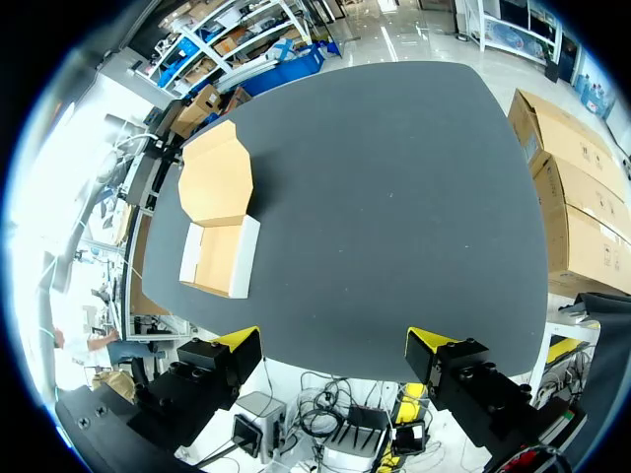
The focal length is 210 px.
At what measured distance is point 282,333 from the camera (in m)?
0.311

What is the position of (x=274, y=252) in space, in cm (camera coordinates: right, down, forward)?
(-9.5, 0.2, 34.7)

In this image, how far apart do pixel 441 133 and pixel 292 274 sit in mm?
352

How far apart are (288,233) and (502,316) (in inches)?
14.03

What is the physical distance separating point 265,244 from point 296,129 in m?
0.267

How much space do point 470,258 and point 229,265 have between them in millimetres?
418

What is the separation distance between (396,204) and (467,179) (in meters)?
0.124

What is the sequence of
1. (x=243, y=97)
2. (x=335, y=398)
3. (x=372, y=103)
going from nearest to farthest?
(x=372, y=103)
(x=335, y=398)
(x=243, y=97)

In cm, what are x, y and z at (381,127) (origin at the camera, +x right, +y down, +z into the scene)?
(9.3, -22.8, 32.4)

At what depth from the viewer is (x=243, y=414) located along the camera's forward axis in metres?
0.769

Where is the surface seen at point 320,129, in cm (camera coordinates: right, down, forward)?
(-1.9, -25.2, 37.4)

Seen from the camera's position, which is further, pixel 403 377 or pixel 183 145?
pixel 183 145

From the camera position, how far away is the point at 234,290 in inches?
12.59

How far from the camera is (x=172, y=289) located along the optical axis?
18.45 inches

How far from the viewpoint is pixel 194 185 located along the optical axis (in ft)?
1.200

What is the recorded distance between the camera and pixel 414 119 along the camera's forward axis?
0.303 m

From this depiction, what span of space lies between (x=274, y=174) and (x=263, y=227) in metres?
0.113

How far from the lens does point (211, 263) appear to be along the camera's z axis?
40.7cm

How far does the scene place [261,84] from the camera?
5.767ft

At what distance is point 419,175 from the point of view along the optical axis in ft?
0.922

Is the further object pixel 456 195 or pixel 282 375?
pixel 282 375

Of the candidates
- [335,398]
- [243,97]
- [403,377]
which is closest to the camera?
[403,377]

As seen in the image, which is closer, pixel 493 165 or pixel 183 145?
pixel 493 165
